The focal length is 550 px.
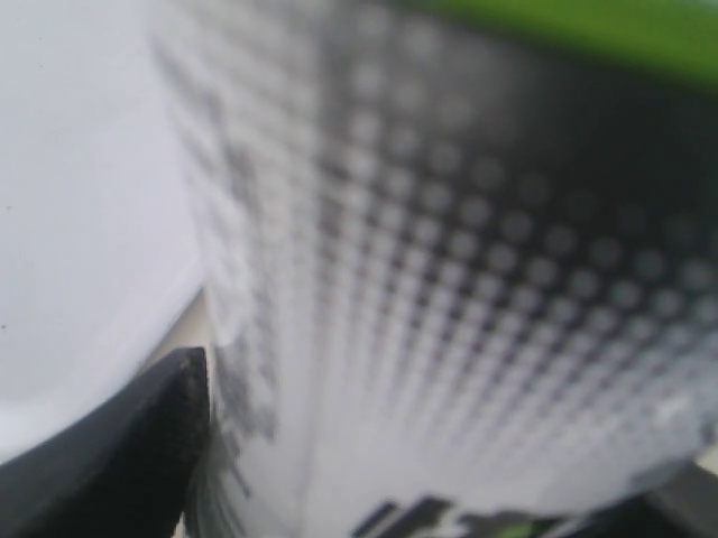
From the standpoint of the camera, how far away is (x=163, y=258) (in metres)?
0.173

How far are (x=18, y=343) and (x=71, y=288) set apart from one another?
0.020 metres

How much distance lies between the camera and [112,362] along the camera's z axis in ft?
0.518

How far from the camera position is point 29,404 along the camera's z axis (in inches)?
5.92

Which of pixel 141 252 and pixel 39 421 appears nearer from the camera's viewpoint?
pixel 39 421

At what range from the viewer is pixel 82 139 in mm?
190

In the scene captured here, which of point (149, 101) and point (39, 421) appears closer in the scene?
point (39, 421)

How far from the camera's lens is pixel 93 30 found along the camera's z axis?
0.211 meters

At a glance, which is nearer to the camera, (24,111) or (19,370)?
(19,370)

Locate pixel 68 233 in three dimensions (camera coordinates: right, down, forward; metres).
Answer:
(-0.090, -0.003, 0.175)

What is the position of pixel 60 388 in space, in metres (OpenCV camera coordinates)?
(-0.081, 0.040, 0.153)

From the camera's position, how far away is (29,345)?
159 mm

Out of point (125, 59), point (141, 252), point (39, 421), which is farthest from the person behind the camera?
point (125, 59)

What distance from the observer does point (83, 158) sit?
7.36 inches

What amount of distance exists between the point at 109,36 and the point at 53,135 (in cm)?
4.7

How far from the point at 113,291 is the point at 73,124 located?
65 millimetres

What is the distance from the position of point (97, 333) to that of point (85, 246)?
0.030 m

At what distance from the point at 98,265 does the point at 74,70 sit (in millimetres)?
80

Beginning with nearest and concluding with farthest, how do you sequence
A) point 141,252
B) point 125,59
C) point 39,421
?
1. point 39,421
2. point 141,252
3. point 125,59

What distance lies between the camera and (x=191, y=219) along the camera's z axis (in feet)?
0.591

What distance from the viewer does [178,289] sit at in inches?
6.67

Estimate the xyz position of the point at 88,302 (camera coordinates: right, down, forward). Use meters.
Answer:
(-0.080, 0.017, 0.166)

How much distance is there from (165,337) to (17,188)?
0.073 m
